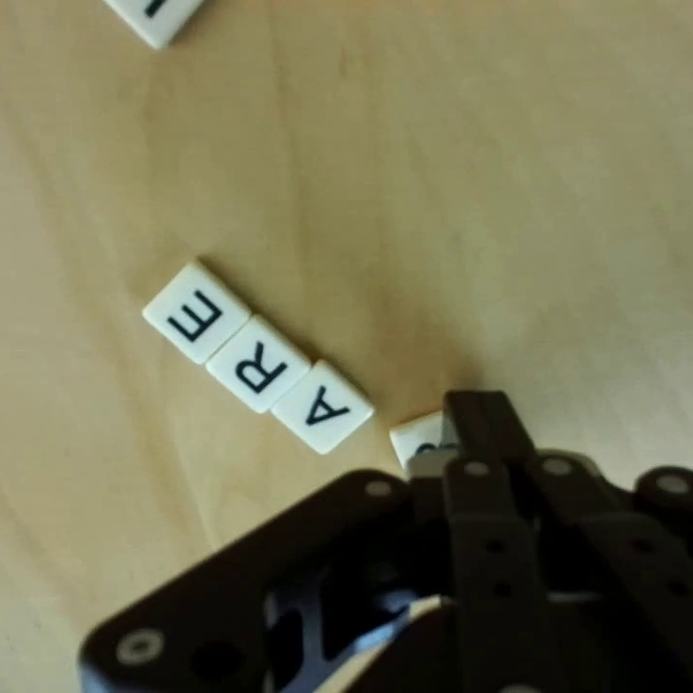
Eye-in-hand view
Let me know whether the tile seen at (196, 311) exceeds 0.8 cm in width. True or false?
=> true
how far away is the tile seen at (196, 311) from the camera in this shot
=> 6.3 in
